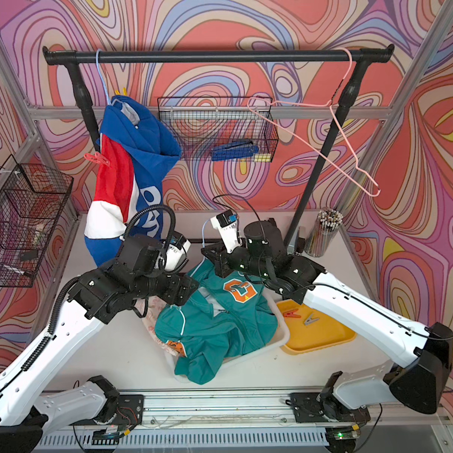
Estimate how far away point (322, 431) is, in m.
0.723
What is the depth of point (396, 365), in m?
0.444
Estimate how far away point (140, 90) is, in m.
0.882
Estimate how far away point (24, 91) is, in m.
0.858
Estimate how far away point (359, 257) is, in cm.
112.7
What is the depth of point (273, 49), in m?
0.802
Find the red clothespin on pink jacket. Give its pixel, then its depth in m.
(290, 314), 0.916 m
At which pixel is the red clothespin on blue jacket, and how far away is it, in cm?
(97, 158), 54.3 cm
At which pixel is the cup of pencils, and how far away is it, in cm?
(328, 221), 94.7 cm
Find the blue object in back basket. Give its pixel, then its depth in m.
(239, 148), 0.921 m
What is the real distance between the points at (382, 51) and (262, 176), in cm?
62.8
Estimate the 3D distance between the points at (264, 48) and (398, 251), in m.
0.761
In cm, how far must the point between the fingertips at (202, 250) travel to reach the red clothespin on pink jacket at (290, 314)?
41.9
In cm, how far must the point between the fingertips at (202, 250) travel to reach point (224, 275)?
10.9
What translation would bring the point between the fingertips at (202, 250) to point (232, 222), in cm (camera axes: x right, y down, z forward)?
6.5, -6.8, -10.0
